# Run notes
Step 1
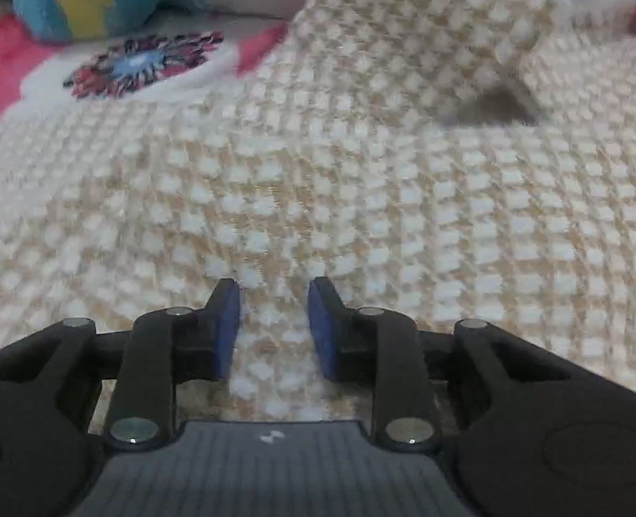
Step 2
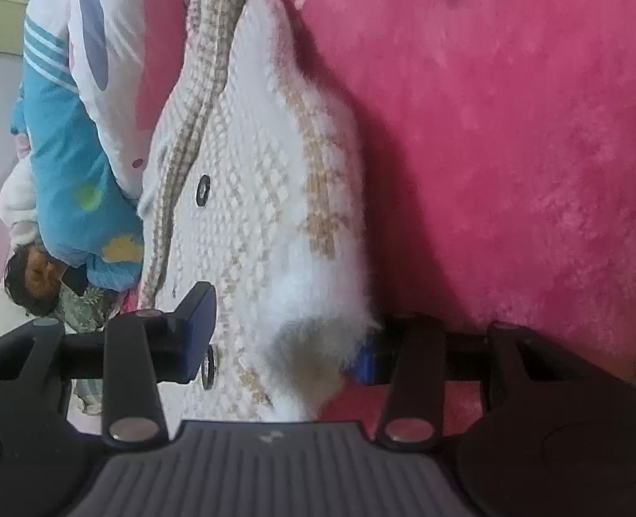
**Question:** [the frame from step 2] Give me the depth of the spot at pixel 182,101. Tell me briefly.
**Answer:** Approximately 41.6cm.

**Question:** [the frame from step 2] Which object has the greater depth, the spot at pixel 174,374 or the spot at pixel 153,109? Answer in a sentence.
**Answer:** The spot at pixel 153,109 is the farther one.

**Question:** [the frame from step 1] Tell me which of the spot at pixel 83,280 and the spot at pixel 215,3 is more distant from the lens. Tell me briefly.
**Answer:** The spot at pixel 215,3, I'd say.

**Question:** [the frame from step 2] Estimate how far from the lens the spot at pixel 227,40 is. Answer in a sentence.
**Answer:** I'd estimate 36.6cm.

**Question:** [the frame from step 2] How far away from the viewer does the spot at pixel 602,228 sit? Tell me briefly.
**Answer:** Somewhere near 8.7cm.

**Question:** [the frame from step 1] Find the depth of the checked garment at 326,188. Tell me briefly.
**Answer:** Looks like 15.0cm.

